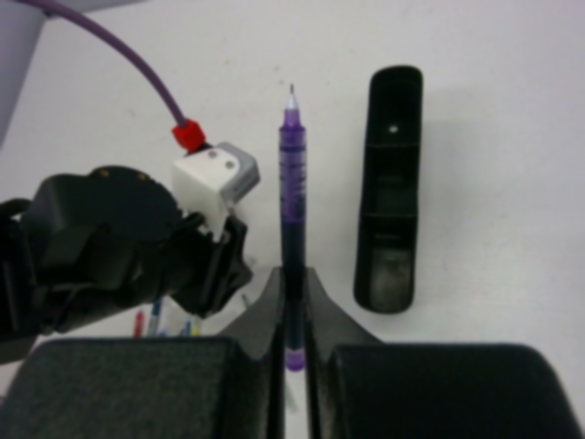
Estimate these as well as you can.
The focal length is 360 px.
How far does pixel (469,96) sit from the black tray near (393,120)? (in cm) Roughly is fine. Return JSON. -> {"result_cm": 11}
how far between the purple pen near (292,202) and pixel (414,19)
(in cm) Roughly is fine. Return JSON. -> {"result_cm": 47}
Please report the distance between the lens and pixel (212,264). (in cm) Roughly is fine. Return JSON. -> {"result_cm": 30}
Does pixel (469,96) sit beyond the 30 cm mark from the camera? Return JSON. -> {"result": true}
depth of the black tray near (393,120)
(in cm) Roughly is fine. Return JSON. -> {"result_cm": 40}
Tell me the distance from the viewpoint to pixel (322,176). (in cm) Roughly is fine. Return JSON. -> {"result_cm": 46}
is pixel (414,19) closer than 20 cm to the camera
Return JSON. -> {"result": false}
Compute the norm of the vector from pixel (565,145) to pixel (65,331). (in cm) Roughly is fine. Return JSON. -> {"result_cm": 49}
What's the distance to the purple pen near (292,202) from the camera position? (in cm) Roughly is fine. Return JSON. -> {"result_cm": 13}
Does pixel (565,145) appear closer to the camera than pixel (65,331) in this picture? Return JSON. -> {"result": false}
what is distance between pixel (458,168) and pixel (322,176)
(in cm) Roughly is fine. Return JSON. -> {"result_cm": 16}
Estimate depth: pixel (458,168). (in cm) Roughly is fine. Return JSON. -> {"result_cm": 41}
